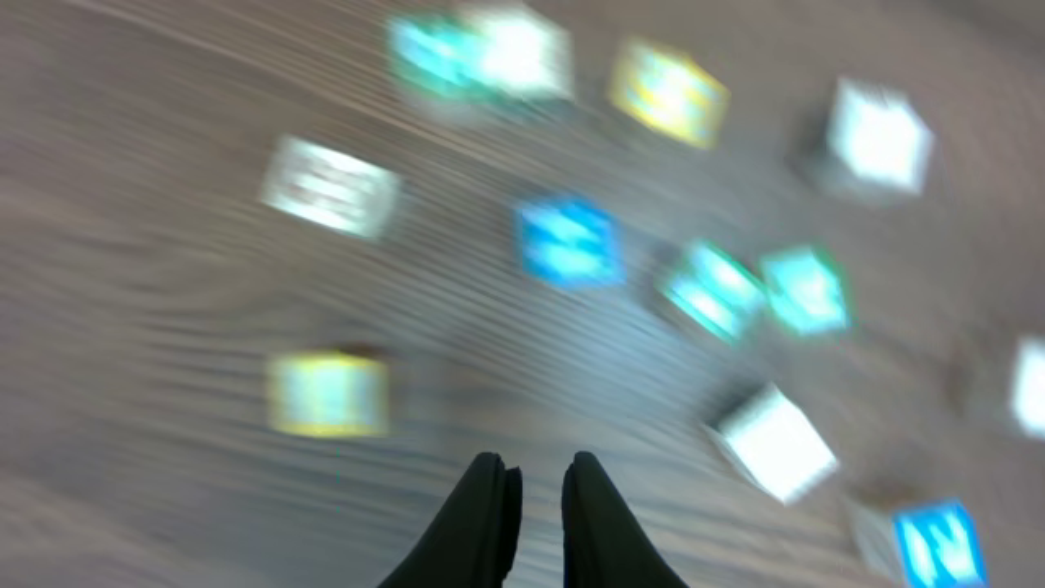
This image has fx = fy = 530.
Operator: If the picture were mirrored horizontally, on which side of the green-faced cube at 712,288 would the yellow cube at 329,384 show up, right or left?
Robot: right
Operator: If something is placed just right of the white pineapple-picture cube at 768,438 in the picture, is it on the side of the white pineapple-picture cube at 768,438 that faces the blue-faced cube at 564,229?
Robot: no
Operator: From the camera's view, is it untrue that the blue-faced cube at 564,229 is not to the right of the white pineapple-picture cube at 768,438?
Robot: no
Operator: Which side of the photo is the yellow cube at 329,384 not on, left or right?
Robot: right
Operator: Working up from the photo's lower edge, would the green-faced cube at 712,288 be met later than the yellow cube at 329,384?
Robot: yes
